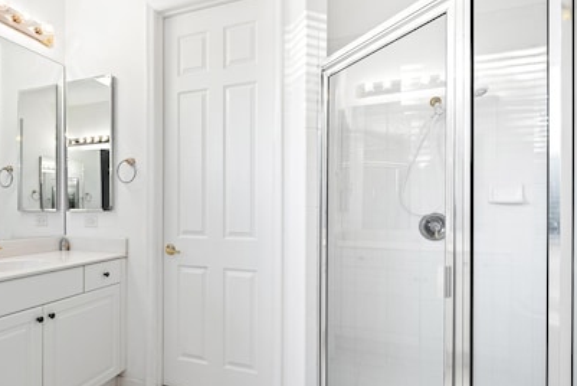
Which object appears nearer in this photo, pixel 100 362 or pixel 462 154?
pixel 462 154

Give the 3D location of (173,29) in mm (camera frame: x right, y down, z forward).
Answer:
(-734, -1012, 2185)

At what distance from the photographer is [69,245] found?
2174 millimetres

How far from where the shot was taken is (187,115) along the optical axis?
2123 mm

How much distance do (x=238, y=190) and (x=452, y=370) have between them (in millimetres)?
1308

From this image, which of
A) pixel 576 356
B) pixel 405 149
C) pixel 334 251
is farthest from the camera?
pixel 334 251

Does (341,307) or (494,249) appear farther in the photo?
(341,307)

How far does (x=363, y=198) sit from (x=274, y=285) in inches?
26.5

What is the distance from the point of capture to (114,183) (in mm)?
2134

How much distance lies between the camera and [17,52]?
6.48ft

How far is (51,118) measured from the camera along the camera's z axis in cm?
216

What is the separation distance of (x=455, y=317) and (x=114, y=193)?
193 centimetres

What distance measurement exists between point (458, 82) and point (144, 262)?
180 cm

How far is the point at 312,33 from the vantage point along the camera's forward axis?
1828 mm

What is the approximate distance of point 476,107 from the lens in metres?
1.20

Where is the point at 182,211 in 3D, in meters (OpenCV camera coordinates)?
(-0.67, 0.12, 2.11)

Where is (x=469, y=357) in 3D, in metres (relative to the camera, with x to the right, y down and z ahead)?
(0.54, 0.51, 1.16)

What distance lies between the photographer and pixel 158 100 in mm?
2131

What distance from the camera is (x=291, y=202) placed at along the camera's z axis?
187cm

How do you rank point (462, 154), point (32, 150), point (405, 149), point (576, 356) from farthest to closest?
point (32, 150)
point (405, 149)
point (462, 154)
point (576, 356)

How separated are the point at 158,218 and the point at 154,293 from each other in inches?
18.1

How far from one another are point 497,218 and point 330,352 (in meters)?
0.97

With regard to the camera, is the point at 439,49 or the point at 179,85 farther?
the point at 179,85
